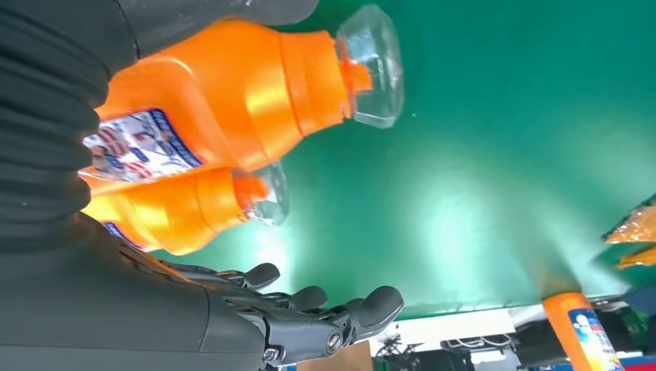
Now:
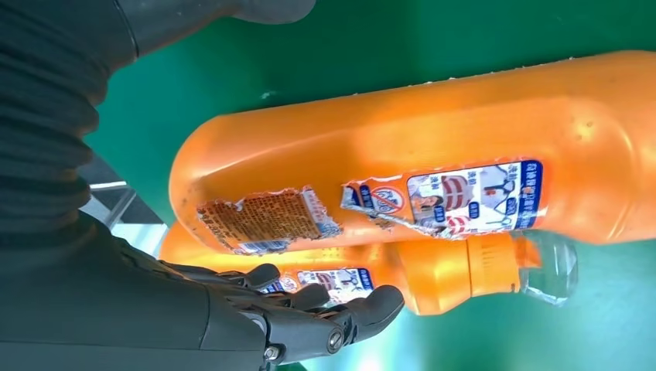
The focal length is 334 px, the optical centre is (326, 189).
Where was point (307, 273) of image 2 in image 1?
hidden
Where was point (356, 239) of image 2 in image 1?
hidden
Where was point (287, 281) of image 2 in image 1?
hidden
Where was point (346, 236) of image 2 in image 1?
hidden
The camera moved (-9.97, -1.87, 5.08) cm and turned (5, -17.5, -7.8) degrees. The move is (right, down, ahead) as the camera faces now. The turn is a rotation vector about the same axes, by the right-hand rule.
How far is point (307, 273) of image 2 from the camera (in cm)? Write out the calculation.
Same point in image 1: hidden, so can't triangulate
Estimated depth ≈ 22.6 cm
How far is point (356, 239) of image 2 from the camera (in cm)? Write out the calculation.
Same point in image 1: hidden, so can't triangulate
Estimated depth ≈ 16.9 cm
